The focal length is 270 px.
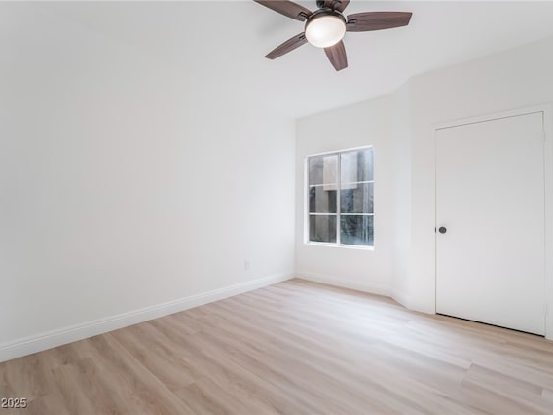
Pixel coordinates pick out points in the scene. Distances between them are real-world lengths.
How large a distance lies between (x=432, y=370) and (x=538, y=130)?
7.77 feet

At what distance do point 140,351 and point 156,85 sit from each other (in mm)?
2592

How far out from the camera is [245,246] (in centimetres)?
388

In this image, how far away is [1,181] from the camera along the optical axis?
6.87ft

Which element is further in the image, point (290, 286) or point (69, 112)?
point (290, 286)

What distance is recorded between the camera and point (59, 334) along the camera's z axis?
2343 millimetres

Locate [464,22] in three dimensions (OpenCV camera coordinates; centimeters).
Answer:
(158, -154, 222)

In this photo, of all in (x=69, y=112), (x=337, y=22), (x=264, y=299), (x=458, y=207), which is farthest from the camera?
(x=264, y=299)

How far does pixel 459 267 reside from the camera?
9.40 feet

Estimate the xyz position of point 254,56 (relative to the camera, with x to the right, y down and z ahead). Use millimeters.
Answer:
(-223, -1566, 2825)

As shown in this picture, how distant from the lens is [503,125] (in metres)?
2.62

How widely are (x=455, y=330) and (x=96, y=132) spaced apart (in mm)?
3880

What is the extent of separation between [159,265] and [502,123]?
12.6 ft

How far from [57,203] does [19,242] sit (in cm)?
38

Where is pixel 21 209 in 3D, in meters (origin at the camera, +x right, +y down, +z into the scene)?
(-1.99, 0.02, 2.18)

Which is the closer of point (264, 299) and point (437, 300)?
point (437, 300)

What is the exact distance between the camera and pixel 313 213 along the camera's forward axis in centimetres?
461

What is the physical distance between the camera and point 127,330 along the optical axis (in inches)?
104

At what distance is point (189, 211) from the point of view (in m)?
3.25

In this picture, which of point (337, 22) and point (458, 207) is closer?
point (337, 22)

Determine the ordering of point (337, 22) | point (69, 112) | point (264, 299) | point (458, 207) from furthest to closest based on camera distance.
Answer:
point (264, 299) → point (458, 207) → point (69, 112) → point (337, 22)

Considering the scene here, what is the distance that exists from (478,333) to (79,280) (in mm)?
3703

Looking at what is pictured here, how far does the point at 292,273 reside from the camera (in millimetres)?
4654
